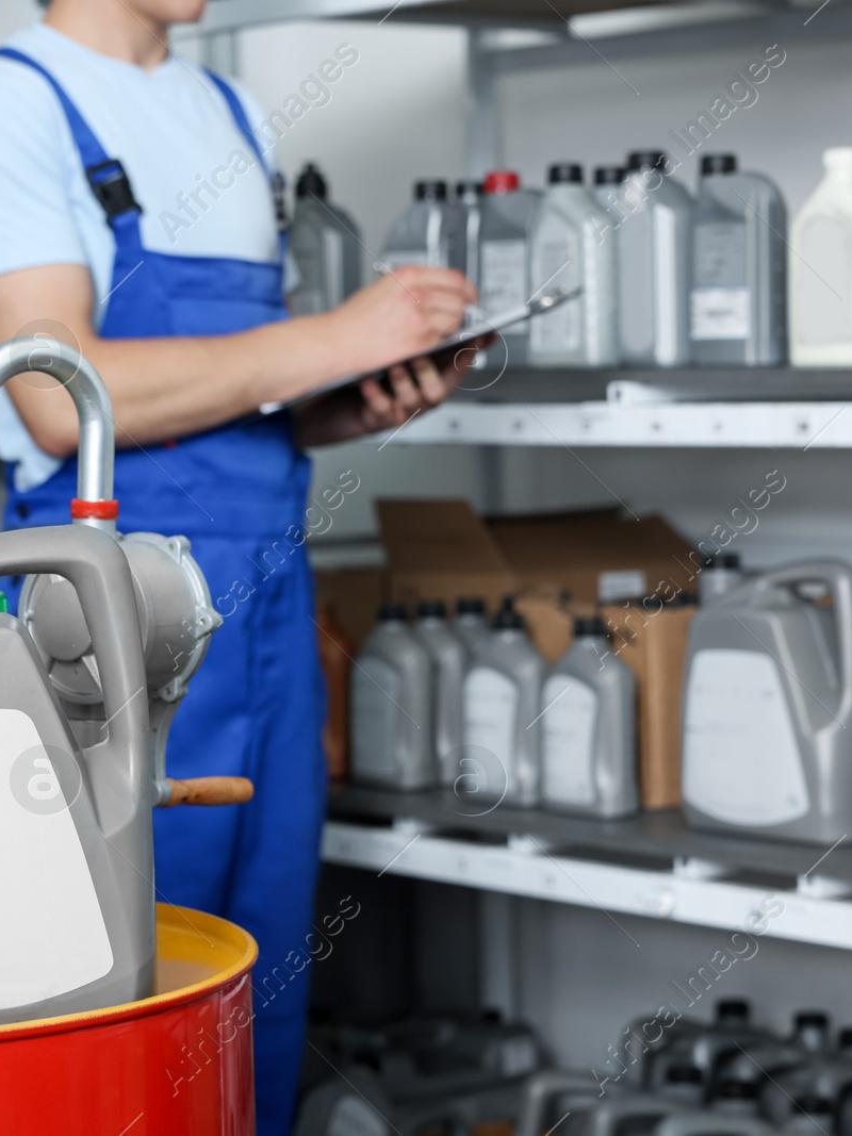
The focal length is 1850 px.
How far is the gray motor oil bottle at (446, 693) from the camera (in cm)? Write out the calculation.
Endpoints: (423, 601), (453, 785)
Physical span ~ 24.3 cm
Apparent span = sqrt((453 - 423)**2 + (785 - 601)**2) = 186 px
Distance = focal length * physical span / apparent span = 1850 * 24.3 / 186 = 241.7 cm
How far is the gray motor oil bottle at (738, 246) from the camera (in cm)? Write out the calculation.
Endpoints: (734, 154), (734, 366)
Physical span ~ 23.8 cm
Apparent span = 366 - 154 = 212 px
Distance = focal length * physical span / apparent span = 1850 * 23.8 / 212 = 207.7 cm
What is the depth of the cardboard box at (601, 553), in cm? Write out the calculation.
Endpoints: (508, 563), (696, 548)
Physical span ~ 26.2 cm
Apparent span = sqrt((696 - 508)**2 + (563 - 548)**2) = 189 px
Distance = focal length * physical span / apparent span = 1850 * 26.2 / 189 = 256.5 cm
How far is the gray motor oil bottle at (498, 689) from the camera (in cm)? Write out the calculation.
Endpoints: (508, 597), (494, 801)
Physical span ~ 25.8 cm
Apparent span = sqrt((508 - 494)**2 + (801 - 597)**2) = 204 px
Distance = focal length * physical span / apparent span = 1850 * 25.8 / 204 = 234.0 cm
